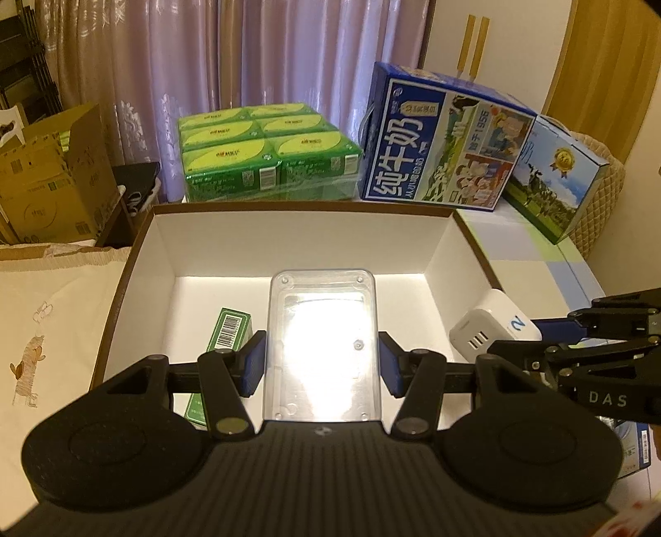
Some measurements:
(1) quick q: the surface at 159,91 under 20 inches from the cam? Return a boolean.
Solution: False
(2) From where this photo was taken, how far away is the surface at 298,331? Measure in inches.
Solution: 5 inches.
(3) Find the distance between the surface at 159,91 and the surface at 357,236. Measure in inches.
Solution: 54 inches.
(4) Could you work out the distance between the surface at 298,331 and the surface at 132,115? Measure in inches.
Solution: 63 inches.
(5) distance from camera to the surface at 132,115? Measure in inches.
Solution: 47 inches.
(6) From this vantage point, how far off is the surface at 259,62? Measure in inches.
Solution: 44 inches.
